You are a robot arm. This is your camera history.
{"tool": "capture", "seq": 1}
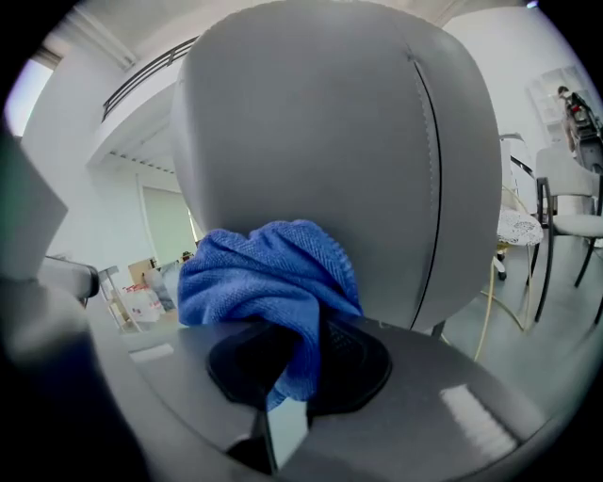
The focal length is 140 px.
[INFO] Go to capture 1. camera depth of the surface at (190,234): 3.6 meters
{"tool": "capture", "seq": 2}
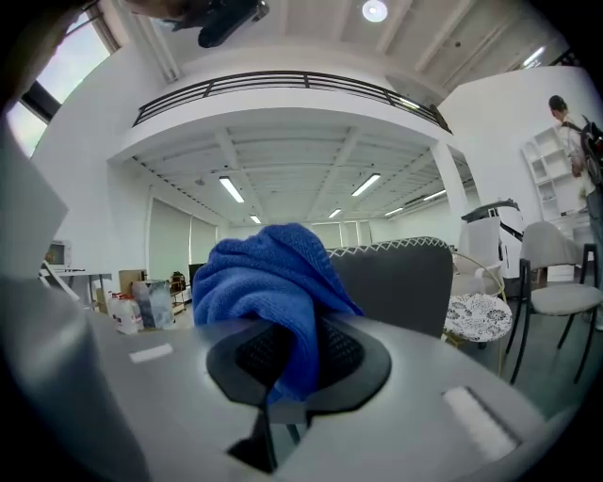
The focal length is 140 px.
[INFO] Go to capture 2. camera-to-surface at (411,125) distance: 1.4 meters
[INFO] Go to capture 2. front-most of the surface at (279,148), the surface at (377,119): the surface at (377,119)
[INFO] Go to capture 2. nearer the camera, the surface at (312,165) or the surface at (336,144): the surface at (336,144)
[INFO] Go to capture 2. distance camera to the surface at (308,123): 1.7 meters
